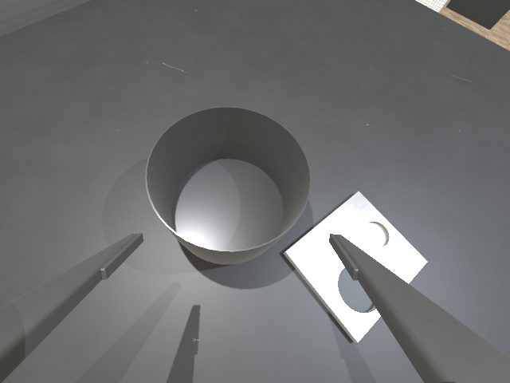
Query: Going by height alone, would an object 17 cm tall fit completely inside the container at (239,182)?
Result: Nope.
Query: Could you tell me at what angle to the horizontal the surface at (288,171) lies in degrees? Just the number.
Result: 87
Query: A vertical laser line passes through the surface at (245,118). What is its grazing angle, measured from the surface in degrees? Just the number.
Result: 1
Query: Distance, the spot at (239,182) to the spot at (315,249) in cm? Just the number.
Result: 11
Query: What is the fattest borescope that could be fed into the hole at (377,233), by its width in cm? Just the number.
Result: 3
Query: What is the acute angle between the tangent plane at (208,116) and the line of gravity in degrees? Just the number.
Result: 1
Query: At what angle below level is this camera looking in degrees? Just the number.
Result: 64
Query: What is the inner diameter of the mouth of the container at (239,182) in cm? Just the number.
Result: 13
